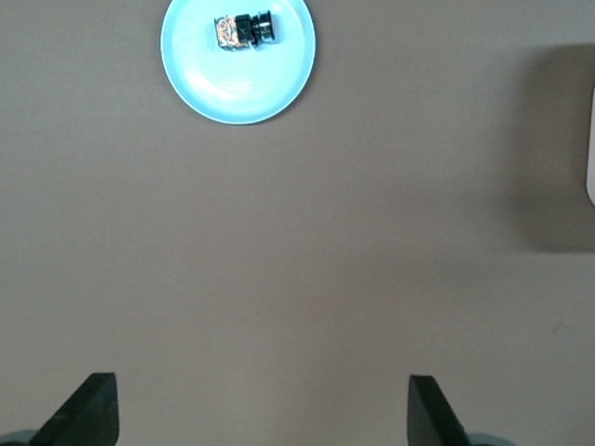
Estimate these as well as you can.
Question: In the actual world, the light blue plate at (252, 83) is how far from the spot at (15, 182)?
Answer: 337 mm

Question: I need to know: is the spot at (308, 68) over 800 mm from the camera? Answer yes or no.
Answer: no

